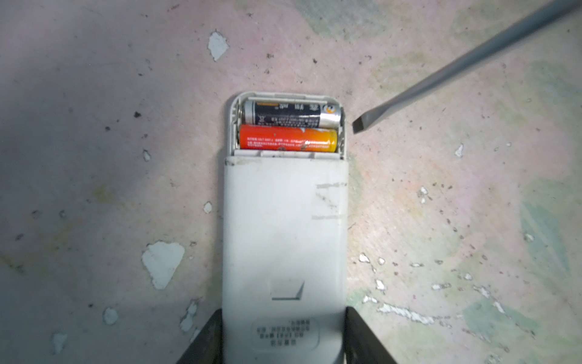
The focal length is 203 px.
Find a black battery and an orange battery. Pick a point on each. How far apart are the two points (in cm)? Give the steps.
Black battery: pixel (291, 113), depth ≈ 9.3 cm
Orange battery: pixel (288, 140), depth ≈ 8.8 cm
Difference in the image plane ≈ 1.3 cm
Depth difference = 9.3 − 8.8 = 0.5 cm
Distance = √(difference in the image plane² + depth difference²) = √(1.3² + 0.5²) = 1.4 cm
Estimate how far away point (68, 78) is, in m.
0.093
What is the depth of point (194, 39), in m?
0.098
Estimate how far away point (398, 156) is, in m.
0.109
